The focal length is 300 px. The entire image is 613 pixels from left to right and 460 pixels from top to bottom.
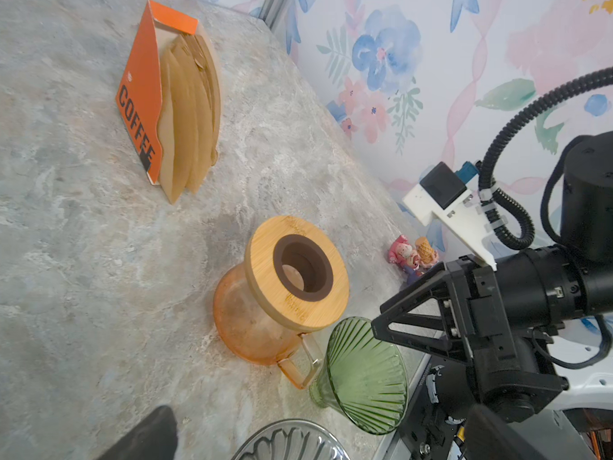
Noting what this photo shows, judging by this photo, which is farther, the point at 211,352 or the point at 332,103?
the point at 332,103

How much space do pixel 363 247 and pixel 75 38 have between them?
455 millimetres

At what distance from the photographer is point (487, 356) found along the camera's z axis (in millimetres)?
217

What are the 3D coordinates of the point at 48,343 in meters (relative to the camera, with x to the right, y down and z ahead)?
(-0.186, 0.077, 0.226)

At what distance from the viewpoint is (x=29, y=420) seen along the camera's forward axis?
20.0cm

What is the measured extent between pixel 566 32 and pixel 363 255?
443mm

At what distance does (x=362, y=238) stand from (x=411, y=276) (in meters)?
0.102

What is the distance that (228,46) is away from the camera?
0.583 metres

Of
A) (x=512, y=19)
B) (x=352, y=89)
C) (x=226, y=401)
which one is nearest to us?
(x=226, y=401)

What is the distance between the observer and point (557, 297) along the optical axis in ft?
0.677

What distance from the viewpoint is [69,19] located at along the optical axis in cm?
40.4

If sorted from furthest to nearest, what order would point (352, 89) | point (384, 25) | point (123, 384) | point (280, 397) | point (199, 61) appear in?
point (352, 89)
point (384, 25)
point (199, 61)
point (280, 397)
point (123, 384)

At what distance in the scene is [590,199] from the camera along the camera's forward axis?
17.1cm

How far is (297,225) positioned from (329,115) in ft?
1.483

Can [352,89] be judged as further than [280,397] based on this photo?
Yes

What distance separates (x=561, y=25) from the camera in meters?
0.455

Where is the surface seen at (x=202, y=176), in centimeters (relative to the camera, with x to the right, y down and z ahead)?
(-11.2, -5.4, 34.1)

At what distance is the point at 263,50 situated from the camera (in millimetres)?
653

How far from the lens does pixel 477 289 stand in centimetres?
21.2

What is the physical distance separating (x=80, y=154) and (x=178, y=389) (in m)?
0.234

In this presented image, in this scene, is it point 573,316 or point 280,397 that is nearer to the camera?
point 573,316

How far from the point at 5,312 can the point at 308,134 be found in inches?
18.62

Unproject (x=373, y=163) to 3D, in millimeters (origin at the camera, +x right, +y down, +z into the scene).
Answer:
(160, -144, 710)
